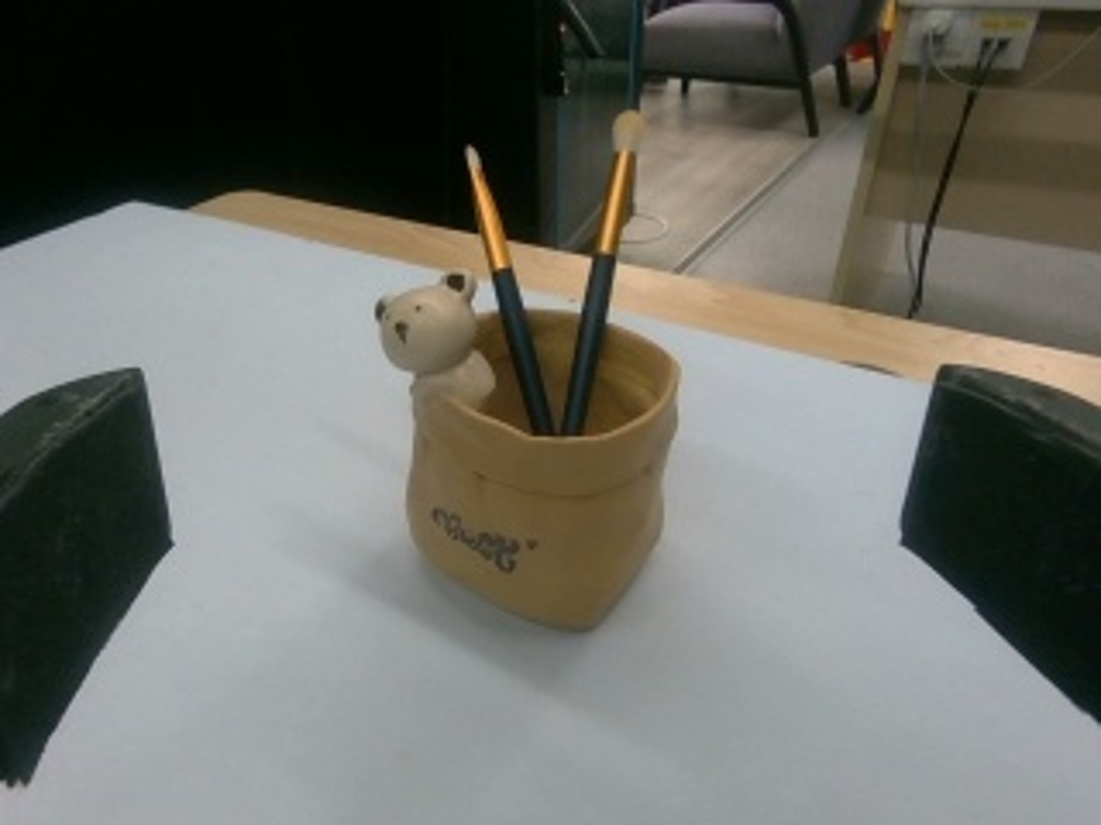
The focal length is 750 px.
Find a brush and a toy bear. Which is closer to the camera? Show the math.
Brush: pixel (490, 221), depth ≈ 24.3 cm
Toy bear: pixel (428, 317), depth ≈ 20.1 cm
Comparison: 20.1 < 24.3
Closer: toy bear
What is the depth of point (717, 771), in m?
0.20
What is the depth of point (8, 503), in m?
0.06
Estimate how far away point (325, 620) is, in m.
0.24
